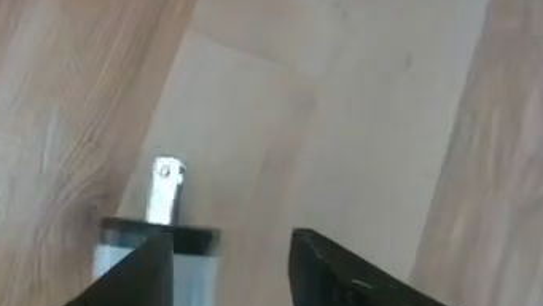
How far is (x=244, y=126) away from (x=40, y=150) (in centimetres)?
6.0

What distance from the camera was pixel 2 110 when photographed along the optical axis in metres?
0.14

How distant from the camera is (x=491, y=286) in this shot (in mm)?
165

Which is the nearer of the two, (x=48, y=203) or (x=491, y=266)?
(x=48, y=203)

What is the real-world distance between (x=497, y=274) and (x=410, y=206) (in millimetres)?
33

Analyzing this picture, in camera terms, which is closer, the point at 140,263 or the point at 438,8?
the point at 140,263

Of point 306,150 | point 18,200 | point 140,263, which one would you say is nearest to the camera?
point 140,263

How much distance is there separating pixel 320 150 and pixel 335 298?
0.259 ft

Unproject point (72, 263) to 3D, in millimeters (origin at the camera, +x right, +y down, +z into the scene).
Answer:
(-56, 31, 138)

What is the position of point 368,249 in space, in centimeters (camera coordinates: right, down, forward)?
(2.8, 2.8, 15.8)

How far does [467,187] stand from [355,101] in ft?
0.14

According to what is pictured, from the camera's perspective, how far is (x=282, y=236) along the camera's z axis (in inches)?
6.00

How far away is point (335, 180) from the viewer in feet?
0.52

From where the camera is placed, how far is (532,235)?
0.17m

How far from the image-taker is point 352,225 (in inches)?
6.20

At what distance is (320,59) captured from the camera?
0.531ft

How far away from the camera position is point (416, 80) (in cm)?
16.8

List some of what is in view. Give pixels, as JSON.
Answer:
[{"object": "cylinder", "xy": [174, 289]}]
